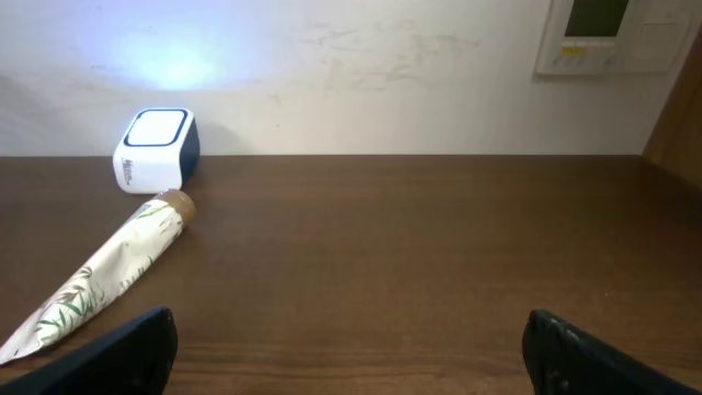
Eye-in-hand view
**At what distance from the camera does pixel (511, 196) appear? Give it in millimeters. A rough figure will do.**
507 mm

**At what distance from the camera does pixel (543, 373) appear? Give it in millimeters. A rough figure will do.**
85 mm

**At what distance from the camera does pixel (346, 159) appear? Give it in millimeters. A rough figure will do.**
611 mm

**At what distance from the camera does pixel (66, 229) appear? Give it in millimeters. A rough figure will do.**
423 mm

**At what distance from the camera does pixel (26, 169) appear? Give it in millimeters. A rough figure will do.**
565 mm

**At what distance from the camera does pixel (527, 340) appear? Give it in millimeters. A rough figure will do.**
94 mm

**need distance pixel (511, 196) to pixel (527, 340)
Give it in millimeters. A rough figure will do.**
454 mm

